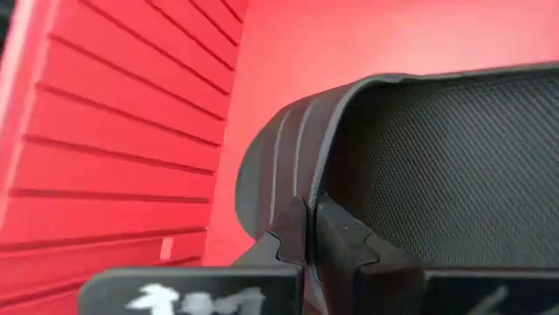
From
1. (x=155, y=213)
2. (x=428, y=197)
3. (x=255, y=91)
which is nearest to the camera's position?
(x=428, y=197)

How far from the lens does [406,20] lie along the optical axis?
26.7cm

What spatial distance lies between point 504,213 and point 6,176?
0.938 ft

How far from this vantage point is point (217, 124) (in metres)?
0.317

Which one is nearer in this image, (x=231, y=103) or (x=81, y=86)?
(x=81, y=86)

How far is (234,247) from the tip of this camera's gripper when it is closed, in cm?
20.9

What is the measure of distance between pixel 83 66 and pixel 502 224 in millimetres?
282

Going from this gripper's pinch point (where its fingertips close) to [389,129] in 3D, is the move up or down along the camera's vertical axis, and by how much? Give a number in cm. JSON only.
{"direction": "up", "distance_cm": 3.7}

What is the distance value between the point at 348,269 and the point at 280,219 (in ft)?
0.086

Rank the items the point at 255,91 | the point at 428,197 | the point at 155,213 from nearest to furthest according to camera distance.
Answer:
the point at 428,197 → the point at 155,213 → the point at 255,91

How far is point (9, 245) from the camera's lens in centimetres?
16.5

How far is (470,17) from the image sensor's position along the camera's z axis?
246 mm

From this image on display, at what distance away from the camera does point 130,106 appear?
0.227m

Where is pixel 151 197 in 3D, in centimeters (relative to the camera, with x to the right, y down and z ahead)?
(-11.6, 3.3, 25.2)

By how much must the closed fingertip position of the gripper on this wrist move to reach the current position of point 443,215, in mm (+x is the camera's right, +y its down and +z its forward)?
(84, 14, 53)

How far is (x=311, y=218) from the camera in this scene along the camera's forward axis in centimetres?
9.1

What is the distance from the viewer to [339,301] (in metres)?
0.070

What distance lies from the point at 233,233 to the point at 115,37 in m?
0.205

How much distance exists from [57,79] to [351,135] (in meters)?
0.190

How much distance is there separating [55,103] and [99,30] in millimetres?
62

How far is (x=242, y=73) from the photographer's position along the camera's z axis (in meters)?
0.334

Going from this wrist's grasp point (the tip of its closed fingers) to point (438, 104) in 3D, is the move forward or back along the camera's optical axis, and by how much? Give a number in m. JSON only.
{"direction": "forward", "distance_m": 0.050}

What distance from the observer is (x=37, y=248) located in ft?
0.584

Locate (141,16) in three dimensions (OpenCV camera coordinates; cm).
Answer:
(-11.2, -11.5, 22.4)

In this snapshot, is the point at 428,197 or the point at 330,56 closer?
the point at 428,197

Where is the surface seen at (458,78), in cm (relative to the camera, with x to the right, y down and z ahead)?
(9.6, -4.4, 15.2)
